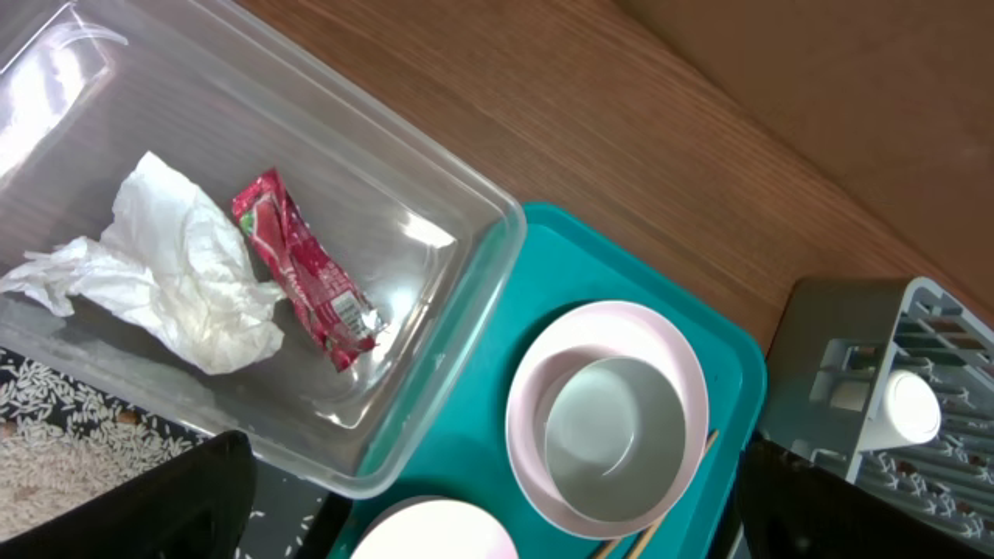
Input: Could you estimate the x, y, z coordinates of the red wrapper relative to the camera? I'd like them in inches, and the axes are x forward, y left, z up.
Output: (13.3, 4.3, -0.8)
